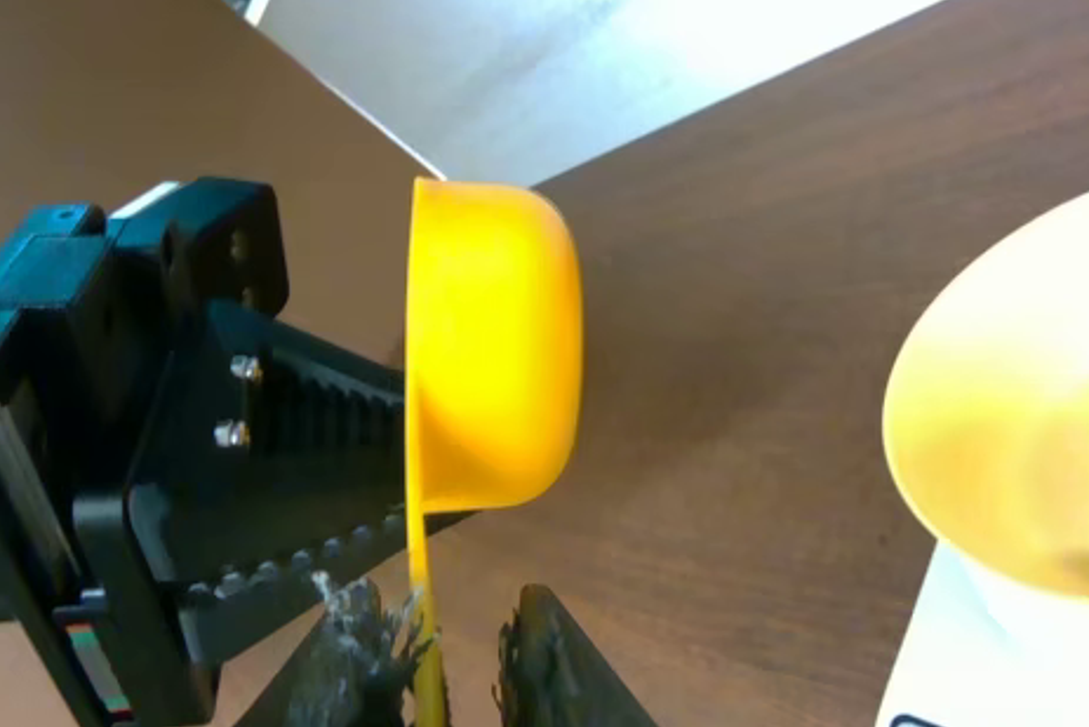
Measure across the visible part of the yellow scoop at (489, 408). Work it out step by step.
True span ≈ 2.9 cm
Edge pixels: (405, 408), (577, 408)
Span in pixels = 577 − 405 = 172 px
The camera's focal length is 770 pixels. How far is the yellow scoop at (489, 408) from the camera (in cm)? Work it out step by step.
Distance from the camera = focal length × true span ÷ span in pixels = 770 × 2.9 ÷ 172 = 13.0 cm
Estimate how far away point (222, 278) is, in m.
0.185
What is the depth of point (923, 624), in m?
0.234
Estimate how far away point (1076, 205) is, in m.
0.206
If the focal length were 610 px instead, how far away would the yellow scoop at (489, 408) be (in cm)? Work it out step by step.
Distance from the camera = focal length × true span ÷ span in pixels = 610 × 2.9 ÷ 172 = 10.3 cm
